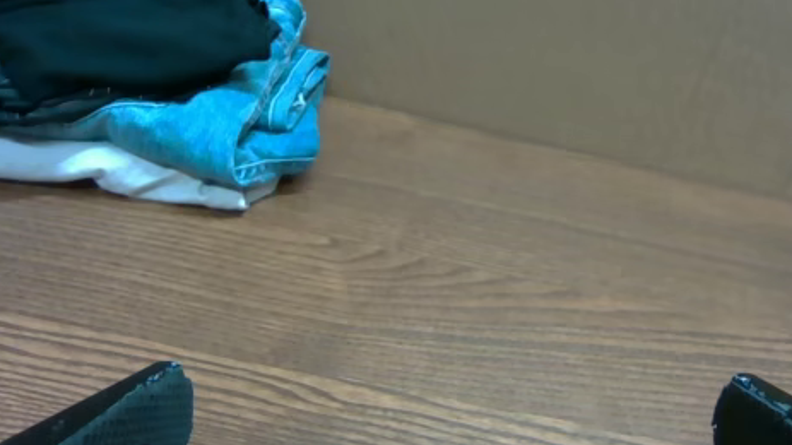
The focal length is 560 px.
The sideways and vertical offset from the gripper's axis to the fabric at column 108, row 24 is 22.2cm left and 1.7cm up.
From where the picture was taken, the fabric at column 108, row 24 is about 34.9cm away.
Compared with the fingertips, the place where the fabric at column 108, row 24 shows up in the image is higher.
